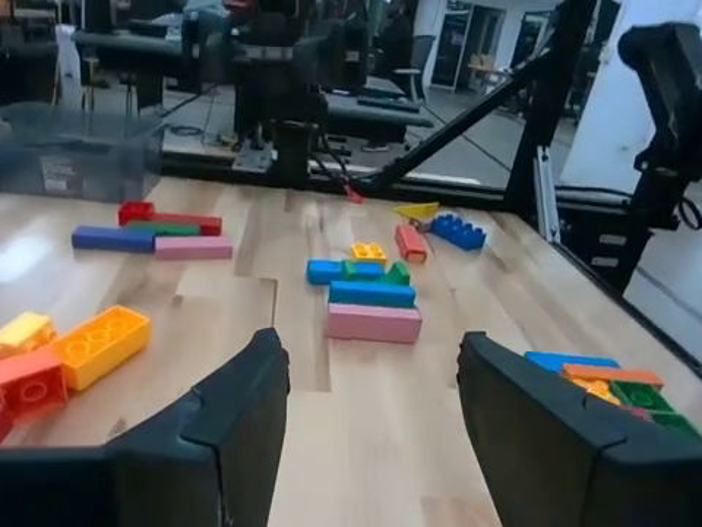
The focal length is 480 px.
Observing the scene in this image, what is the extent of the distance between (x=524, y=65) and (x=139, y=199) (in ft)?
1.813

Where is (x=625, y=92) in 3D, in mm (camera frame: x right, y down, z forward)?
(2000, -1244, 3525)

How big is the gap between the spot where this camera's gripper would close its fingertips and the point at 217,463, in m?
0.057

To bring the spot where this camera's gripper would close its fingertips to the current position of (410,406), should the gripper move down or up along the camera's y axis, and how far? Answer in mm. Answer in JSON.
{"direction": "down", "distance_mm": 77}

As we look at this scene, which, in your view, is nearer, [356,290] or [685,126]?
[356,290]

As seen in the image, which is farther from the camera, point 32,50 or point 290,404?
point 32,50

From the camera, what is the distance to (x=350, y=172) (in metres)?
0.757

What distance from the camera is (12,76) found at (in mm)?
3510

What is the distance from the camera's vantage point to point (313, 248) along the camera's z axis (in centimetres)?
53.1

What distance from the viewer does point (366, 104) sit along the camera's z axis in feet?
3.684

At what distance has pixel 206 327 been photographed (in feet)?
1.216

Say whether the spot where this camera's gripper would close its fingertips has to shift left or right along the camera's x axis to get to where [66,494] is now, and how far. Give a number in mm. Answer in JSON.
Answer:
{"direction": "left", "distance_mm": 28}

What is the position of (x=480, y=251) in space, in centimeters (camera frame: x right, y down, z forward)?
(16.1, -1.5, 59.8)

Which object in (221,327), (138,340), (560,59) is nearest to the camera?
(138,340)

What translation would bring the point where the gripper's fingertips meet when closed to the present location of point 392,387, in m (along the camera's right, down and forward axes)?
(0.024, 0.069, 0.231)

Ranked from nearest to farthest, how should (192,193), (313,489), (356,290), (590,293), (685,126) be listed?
1. (313,489)
2. (356,290)
3. (590,293)
4. (192,193)
5. (685,126)

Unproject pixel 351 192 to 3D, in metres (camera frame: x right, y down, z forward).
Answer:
(0.000, -0.104, 0.699)

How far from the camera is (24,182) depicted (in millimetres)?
539

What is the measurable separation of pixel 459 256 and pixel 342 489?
364mm

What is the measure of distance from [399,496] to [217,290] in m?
0.242

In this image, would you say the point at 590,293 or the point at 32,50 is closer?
the point at 590,293

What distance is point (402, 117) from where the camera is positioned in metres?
1.092

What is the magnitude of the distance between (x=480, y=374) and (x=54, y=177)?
595mm

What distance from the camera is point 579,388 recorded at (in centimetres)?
7.7

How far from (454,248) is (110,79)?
2.910 feet

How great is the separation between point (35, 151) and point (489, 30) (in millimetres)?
4912

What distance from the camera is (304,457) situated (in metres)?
0.272
